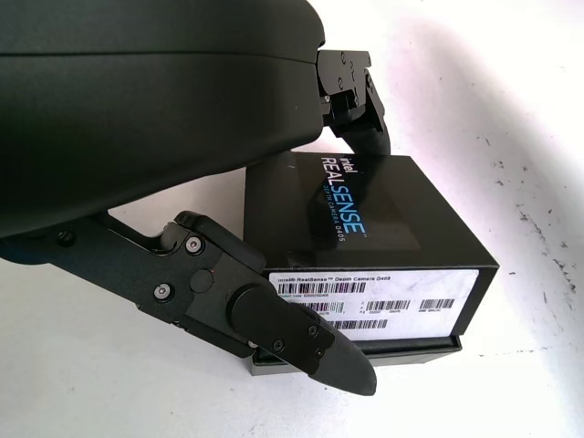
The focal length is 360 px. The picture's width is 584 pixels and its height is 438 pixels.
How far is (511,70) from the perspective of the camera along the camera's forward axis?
13.36 inches

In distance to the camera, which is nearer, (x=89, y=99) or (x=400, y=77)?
(x=89, y=99)

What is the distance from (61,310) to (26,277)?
28mm

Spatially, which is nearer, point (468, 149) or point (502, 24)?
point (468, 149)

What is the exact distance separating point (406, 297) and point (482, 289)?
31 millimetres

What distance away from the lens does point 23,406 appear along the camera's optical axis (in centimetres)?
15.7

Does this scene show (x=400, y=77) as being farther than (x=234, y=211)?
Yes

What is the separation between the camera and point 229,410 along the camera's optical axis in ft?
0.539

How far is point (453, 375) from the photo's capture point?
0.599ft

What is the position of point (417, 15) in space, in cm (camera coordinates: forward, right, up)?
(37.8, 13.4, 21.4)

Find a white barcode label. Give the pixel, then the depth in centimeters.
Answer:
(384, 301), 13.3 centimeters

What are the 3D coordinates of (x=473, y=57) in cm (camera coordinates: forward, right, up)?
(34.5, 17.6, 15.5)

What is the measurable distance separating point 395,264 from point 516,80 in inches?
11.94

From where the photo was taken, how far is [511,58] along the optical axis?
1.148ft

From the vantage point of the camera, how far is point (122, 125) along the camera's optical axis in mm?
52

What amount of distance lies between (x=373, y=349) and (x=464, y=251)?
52mm

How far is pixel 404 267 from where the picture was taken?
0.128 metres

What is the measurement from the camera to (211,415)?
0.163 meters
